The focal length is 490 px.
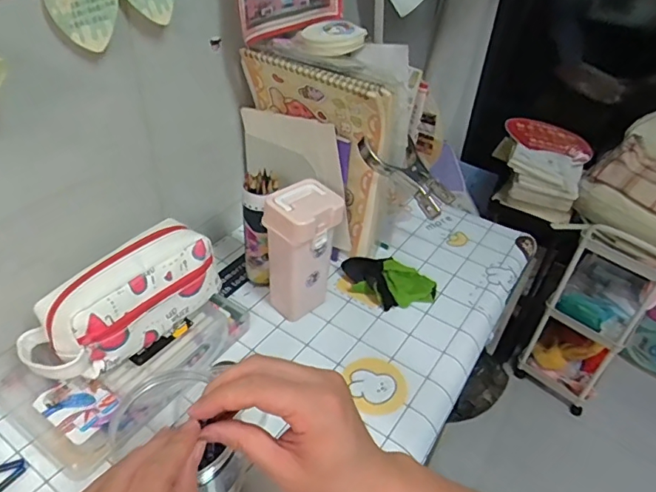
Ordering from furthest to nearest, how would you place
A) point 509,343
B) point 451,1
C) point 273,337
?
point 509,343, point 451,1, point 273,337

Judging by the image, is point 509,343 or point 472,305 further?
point 509,343

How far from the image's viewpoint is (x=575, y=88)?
178.9 cm

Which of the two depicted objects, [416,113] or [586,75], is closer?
[416,113]

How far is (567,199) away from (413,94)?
785mm

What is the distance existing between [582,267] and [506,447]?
60.5 cm

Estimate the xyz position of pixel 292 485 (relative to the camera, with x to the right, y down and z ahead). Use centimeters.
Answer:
(-2.4, 16.0, 32.8)

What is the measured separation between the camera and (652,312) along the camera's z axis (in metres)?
1.519

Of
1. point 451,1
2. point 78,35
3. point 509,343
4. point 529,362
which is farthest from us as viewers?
point 509,343

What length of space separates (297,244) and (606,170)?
975mm

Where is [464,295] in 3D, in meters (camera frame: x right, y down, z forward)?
(0.204, 0.074, 0.738)

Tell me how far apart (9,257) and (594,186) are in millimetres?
1211

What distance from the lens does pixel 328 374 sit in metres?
0.345

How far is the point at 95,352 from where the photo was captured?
1.601 ft

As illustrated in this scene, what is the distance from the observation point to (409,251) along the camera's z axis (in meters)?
0.803

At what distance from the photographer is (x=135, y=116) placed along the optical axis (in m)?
0.560

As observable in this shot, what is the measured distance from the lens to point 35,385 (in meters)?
0.553

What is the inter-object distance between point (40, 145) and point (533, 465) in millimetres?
1559

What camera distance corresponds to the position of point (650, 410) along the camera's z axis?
1.503 meters

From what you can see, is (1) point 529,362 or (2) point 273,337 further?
(1) point 529,362

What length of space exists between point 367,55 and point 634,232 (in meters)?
0.883

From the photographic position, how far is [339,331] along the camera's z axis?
0.661m

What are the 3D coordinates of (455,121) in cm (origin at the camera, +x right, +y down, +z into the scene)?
(40.4, -39.5, 158.0)
